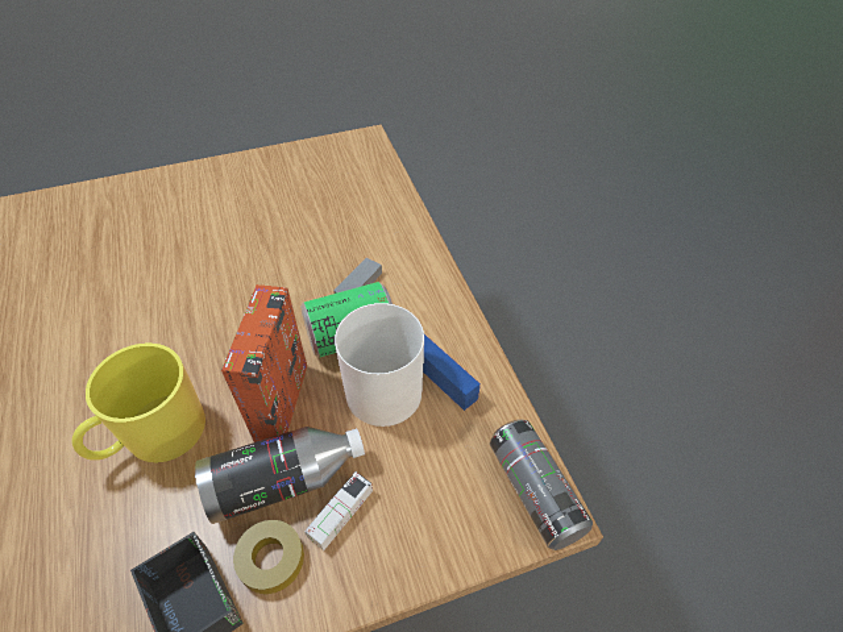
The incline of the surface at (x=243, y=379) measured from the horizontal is 89°.
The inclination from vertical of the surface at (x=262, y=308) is 90°.
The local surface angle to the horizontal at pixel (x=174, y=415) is 88°.
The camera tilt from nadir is 39°.
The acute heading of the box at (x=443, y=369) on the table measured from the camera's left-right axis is 48°.
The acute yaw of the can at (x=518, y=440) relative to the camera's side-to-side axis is 66°.
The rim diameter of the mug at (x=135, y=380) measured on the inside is 9 cm.
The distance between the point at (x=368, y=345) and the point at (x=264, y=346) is 17 cm.
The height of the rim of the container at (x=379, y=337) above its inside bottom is 11 cm.
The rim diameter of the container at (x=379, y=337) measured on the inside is 10 cm.
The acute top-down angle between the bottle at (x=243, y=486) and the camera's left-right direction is 20°.
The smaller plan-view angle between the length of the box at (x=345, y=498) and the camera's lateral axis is 54°.
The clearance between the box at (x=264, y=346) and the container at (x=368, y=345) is 6 cm.
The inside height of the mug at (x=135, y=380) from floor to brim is 10 cm.
